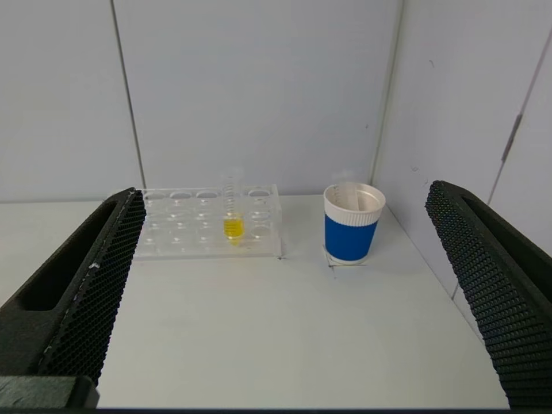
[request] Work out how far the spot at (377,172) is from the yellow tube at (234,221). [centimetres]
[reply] Looks like 30.8 cm.
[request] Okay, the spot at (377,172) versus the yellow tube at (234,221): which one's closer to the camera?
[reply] The yellow tube at (234,221) is closer to the camera.
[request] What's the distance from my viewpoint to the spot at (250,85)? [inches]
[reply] Roughly 22.5 in.
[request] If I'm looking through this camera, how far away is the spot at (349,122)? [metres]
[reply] Around 0.627 m.
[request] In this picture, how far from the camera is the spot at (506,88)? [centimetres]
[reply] Approximately 35.8 cm.
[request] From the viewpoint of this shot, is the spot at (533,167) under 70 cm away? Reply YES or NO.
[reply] YES
